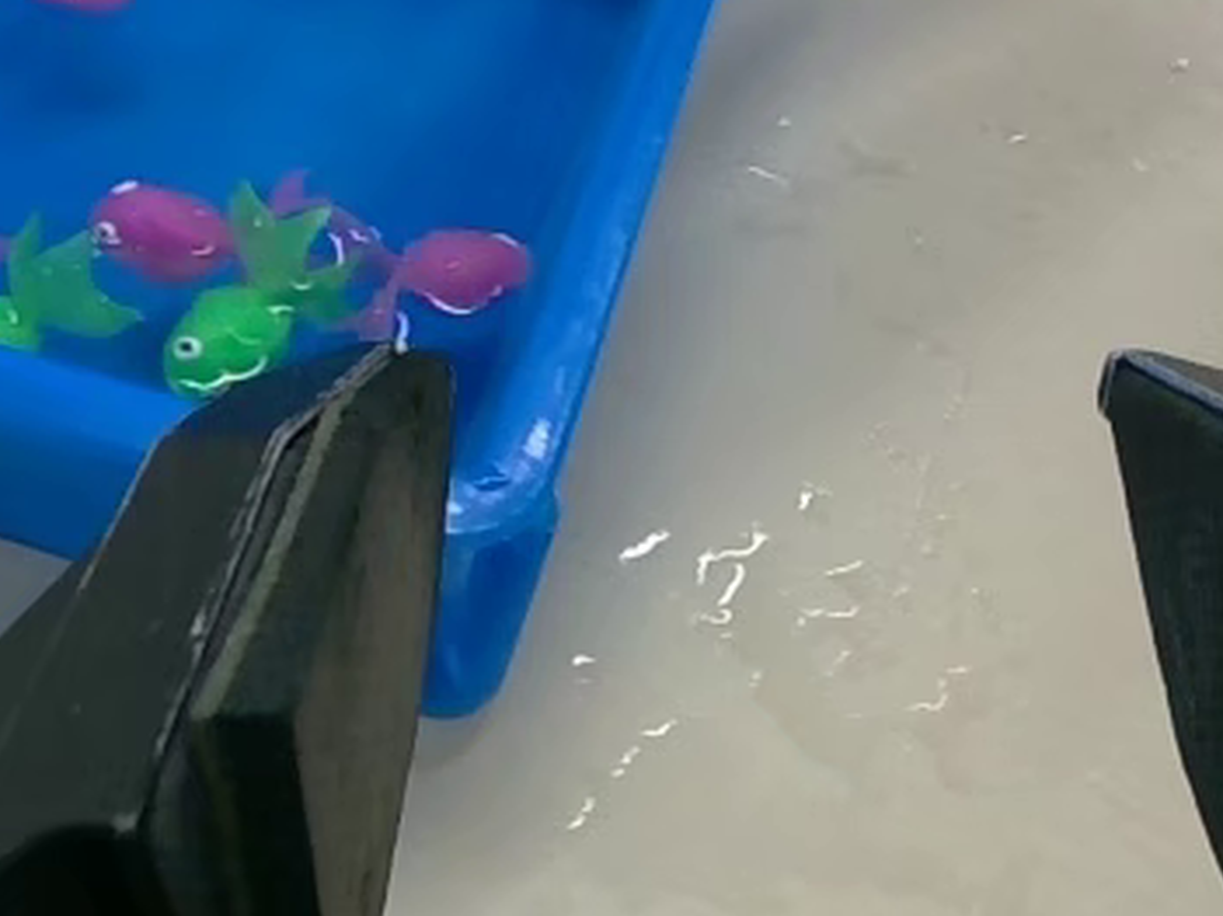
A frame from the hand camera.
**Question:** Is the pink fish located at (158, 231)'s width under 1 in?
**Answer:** yep

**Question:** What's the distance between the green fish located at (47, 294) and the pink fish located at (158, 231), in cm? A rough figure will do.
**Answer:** 2 cm

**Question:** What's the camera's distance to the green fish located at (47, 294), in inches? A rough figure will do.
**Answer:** 9 in

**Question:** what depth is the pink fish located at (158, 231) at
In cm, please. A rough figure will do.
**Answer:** 23 cm

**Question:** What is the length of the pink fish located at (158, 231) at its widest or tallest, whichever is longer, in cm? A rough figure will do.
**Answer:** 2 cm

